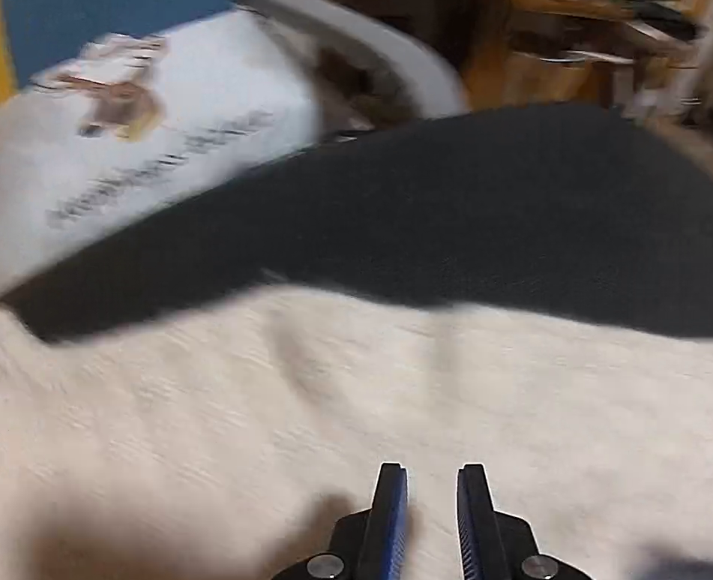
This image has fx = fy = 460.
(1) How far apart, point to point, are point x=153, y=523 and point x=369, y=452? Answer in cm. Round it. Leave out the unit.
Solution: 8
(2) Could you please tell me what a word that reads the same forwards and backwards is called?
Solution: A palindrome
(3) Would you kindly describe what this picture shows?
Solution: A two-jawed gripper is over a cream, fabric-like surface with a dark band behind it, and a white item with blurry printing and other blurred objects are in the background.
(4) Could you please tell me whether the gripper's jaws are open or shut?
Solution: Slightly open
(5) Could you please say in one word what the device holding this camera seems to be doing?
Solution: Reaching
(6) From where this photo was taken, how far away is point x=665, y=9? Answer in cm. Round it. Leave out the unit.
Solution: 108
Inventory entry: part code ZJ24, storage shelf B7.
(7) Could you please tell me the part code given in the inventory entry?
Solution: The part code is ZJ24.
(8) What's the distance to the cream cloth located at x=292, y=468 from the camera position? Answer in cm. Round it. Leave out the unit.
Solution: 15
